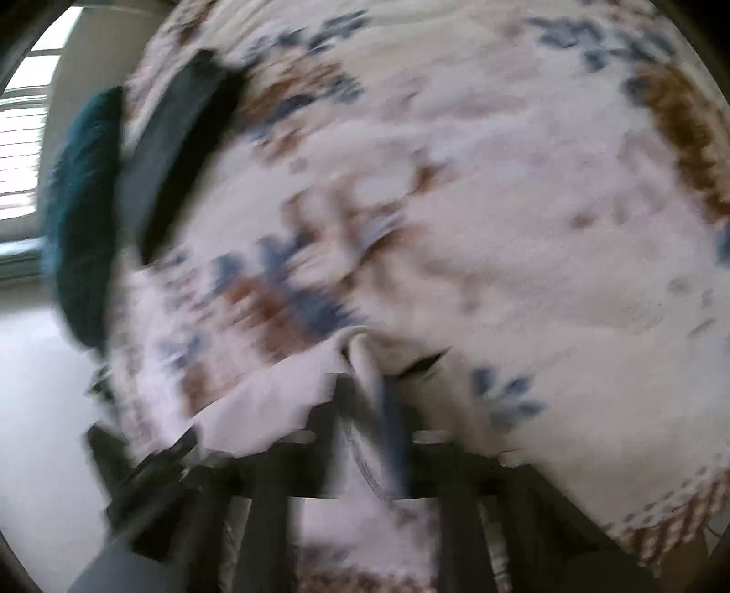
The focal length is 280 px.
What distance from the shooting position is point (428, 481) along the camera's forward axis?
62mm

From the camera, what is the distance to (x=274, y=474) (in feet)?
0.203

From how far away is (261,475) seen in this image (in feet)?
0.199

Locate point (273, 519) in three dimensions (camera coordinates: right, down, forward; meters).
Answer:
(-0.020, 0.046, 0.047)

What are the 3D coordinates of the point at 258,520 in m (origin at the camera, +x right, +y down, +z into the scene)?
(-0.023, 0.046, 0.046)

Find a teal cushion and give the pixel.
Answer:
(81, 218)

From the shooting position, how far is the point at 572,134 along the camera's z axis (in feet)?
0.323

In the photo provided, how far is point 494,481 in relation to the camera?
0.059m

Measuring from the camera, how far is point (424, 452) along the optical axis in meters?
0.070

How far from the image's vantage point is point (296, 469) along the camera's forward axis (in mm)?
69

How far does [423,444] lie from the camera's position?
73mm
